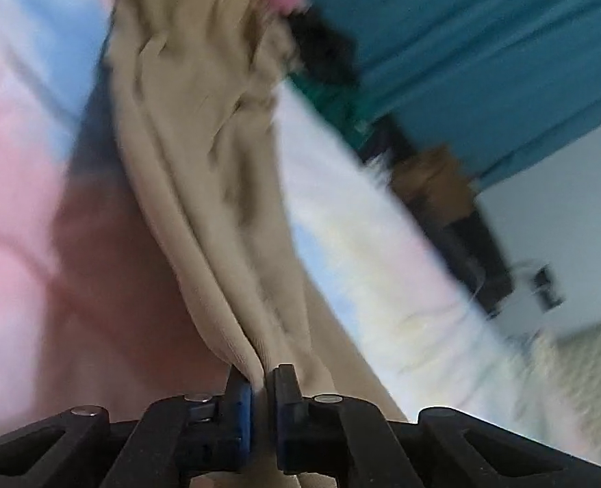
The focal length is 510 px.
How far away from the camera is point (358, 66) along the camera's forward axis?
1.845 metres

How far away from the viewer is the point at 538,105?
6.470 feet

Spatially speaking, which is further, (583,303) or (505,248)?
(505,248)

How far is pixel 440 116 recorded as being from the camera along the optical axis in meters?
1.992

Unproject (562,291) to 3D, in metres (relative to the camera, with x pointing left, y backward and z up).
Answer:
(-1.020, -1.784, -0.178)

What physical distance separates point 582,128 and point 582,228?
1.683 feet

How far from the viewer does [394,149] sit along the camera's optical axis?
79.41 inches

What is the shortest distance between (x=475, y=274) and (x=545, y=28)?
3.425ft

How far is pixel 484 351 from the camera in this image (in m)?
1.112

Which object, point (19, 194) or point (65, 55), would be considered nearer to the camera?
point (19, 194)

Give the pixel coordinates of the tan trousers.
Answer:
(210,159)

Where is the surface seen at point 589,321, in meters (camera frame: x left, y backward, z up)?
(-1.075, -1.654, -0.279)

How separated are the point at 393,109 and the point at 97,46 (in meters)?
1.676

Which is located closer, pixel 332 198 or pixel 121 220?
pixel 121 220

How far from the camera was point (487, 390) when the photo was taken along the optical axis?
100.2 cm

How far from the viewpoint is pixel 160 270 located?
307 millimetres

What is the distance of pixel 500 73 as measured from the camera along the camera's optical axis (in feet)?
6.109

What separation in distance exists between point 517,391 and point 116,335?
1.248 m
